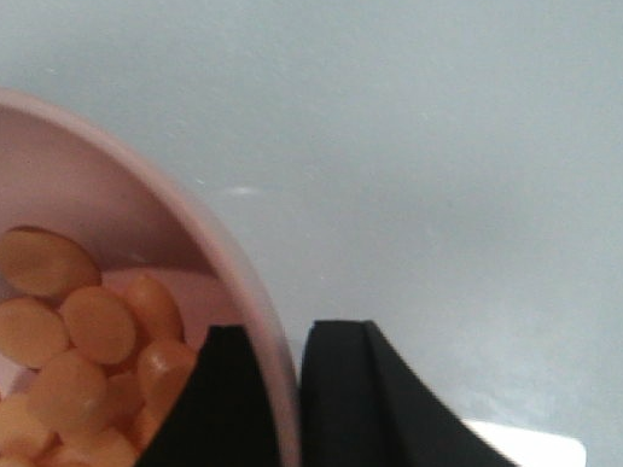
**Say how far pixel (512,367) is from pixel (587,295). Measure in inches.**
1.3 inches

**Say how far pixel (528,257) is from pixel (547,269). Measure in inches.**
0.3 inches

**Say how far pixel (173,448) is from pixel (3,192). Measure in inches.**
3.5 inches

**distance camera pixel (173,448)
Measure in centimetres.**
7.8 centimetres

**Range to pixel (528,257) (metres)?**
0.197 metres

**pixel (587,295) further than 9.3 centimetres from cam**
Yep

